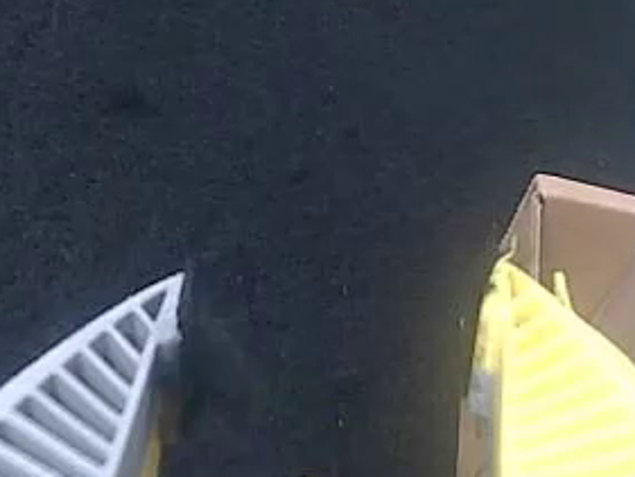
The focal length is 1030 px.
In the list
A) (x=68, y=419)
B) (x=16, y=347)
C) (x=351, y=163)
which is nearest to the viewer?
(x=68, y=419)

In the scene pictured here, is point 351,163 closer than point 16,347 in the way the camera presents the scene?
No

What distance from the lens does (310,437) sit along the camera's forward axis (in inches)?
8.95

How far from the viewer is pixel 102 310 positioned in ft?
0.754

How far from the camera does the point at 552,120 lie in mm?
306

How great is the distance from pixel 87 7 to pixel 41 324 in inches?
4.14

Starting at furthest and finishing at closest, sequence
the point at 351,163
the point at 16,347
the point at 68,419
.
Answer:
1. the point at 351,163
2. the point at 16,347
3. the point at 68,419

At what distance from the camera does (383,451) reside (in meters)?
0.229

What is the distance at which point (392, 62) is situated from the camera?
306 mm

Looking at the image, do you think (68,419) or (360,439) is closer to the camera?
(68,419)

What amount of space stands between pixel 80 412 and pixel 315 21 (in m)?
0.220

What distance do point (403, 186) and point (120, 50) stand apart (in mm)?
87

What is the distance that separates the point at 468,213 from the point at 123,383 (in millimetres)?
178

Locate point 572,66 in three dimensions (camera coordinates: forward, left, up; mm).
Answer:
(323, -81, 55)

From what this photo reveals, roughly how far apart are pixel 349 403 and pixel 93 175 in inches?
3.35

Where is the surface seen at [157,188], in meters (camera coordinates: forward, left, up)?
(0.258, 0.040, 0.013)

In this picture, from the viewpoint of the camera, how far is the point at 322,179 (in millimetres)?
272

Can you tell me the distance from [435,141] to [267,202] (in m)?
0.057

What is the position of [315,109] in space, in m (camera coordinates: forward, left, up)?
(0.287, 0.001, 0.036)

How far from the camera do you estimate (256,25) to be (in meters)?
0.302

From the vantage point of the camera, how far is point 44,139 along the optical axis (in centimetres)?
25.9

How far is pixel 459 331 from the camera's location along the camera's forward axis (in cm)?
25.3
